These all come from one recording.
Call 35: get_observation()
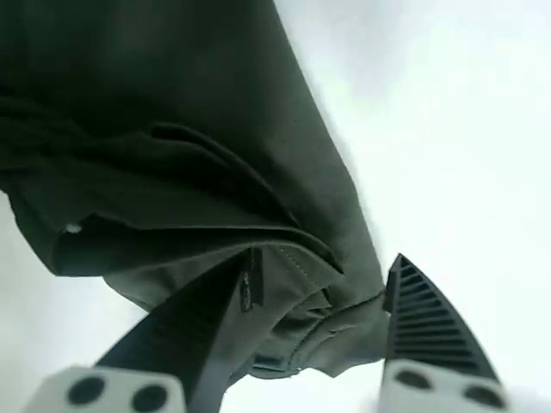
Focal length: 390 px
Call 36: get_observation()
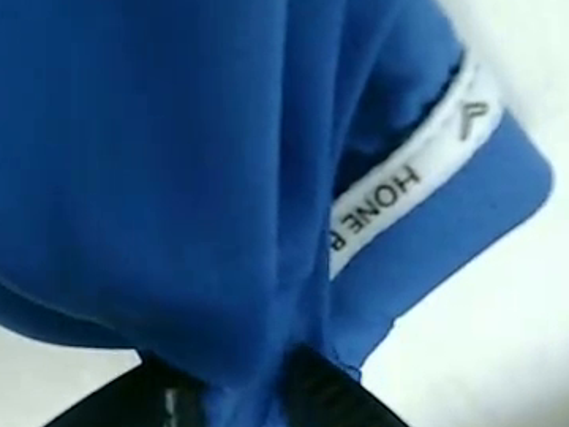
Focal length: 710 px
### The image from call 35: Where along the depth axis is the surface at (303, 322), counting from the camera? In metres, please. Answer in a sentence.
It's about 0.188 meters away.

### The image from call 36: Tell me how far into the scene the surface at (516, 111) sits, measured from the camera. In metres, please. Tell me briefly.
Somewhere near 0.121 meters.

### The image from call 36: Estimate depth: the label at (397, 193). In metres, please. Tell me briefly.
0.113 meters.

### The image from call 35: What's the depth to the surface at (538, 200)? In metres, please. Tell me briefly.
Maybe 0.173 meters.

